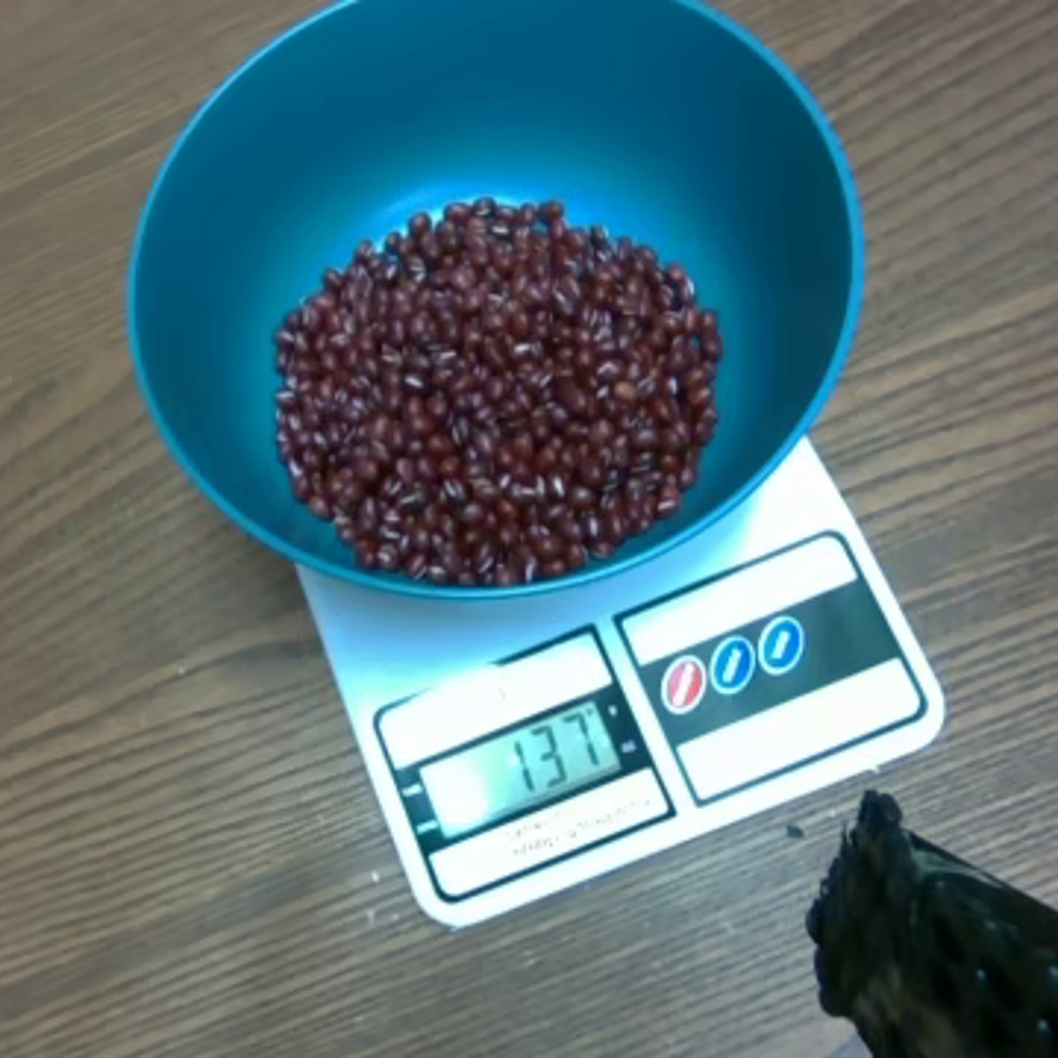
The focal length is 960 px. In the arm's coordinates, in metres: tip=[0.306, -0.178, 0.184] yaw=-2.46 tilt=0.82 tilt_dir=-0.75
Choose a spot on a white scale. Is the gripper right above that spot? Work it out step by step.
White scale: at (595, 718)
Going straight down, the gripper lands at: (477, 881)
Gap right in the picture ~ 0.033 m
Gap up in the picture ~ 0.043 m
Picture right, in the arm's axes = (cos(yaw), sin(yaw)) = (cos(-2.46), sin(-2.46)) = (-0.777, -0.630)
Picture up, in the arm's axes = (-sin(yaw), cos(yaw)) = (0.630, -0.777)
Move = gap right * picture right + gap up * picture up = 0.033 * (-0.777, -0.630) + 0.043 * (0.630, -0.777) = (0.001, -0.054) m
Goal = tip + move = (0.306, -0.178) + (0.001, -0.054) = (0.307, -0.232) m
Length of the move = sqrt(0.001**2 + (-0.054)**2) = 0.054 m
Lined up (within 0.02 m)? 0.054 >= 0.02, so no
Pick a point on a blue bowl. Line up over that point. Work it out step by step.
Blue bowl: at (612, 104)
Going straight down, the gripper lands at: (477, 881)
Gap right in the picture ~ 0.045 m
Gap up in the picture ~ 0.202 m
Picture right, in the arm's axes = (cos(yaw), sin(yaw)) = (cos(-2.46), sin(-2.46)) = (-0.777, -0.630)
Picture up, in the arm's axes = (-sin(yaw), cos(yaw)) = (0.630, -0.777)
Move = gap right * picture right + gap up * picture up = 0.045 * (-0.777, -0.630) + 0.202 * (0.630, -0.777) = (0.092, -0.185) m
Goal = tip + move = (0.306, -0.178) + (0.092, -0.185) = (0.398, -0.363) m
Length of the move = sqrt(0.092**2 + (-0.185)**2) = 0.207 m
Lined up to begin with (within 0.02 m)? 0.207 >= 0.02, so no
